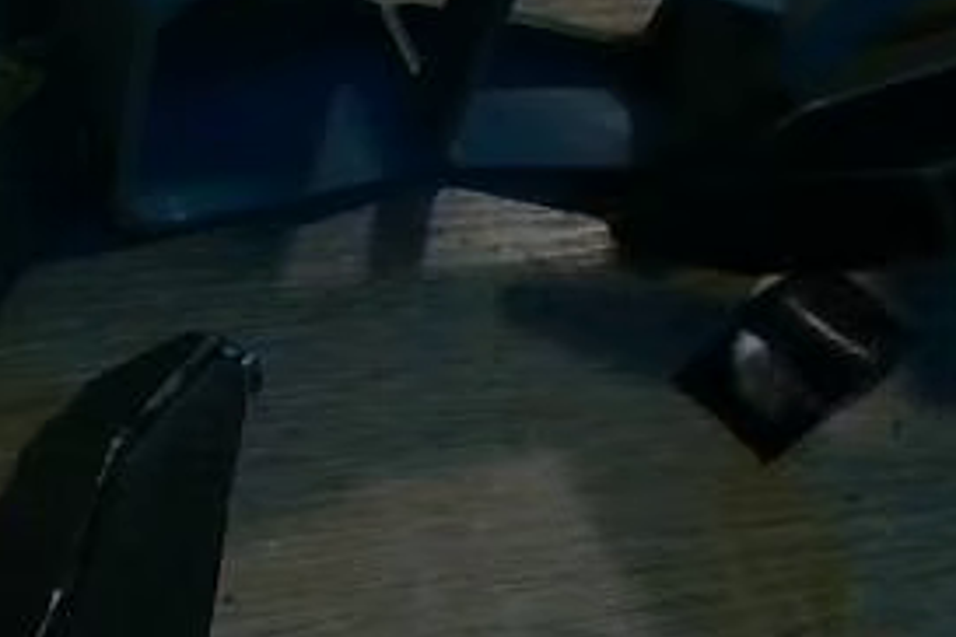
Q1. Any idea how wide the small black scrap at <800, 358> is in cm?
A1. 1.9

